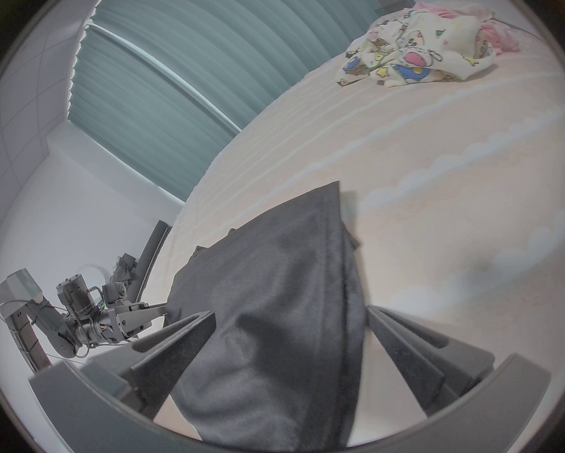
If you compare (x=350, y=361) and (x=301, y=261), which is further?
(x=301, y=261)

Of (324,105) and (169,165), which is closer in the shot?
(324,105)

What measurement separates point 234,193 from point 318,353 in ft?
1.07

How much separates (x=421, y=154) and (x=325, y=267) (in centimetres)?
11.6

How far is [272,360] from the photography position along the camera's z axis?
7.8cm

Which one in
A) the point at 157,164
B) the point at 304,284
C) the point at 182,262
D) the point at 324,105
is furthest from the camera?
the point at 157,164

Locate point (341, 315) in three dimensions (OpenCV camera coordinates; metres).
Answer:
(0.032, 0.048, 0.077)

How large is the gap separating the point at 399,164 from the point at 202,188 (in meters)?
0.87

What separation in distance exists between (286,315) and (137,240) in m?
2.62

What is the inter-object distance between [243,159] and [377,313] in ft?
1.63

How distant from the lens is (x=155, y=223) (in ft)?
6.56

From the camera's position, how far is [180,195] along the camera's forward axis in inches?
88.81

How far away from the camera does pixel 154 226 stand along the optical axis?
6.612 feet

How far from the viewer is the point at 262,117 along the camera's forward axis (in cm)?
77.1

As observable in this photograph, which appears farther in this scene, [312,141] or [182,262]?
[182,262]

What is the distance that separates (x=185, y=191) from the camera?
86.15 inches

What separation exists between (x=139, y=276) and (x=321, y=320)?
2411 mm

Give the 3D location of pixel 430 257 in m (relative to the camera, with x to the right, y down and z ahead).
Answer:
(0.080, 0.016, 0.068)

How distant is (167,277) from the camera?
0.42m

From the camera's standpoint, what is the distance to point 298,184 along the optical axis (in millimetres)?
187

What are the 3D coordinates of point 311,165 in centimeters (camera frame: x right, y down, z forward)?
(3.6, -7.4, 18.9)

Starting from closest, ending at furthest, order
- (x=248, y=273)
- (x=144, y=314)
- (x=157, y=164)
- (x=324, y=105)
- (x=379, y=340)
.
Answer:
(x=379, y=340)
(x=248, y=273)
(x=144, y=314)
(x=324, y=105)
(x=157, y=164)

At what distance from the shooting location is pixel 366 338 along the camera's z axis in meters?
0.07
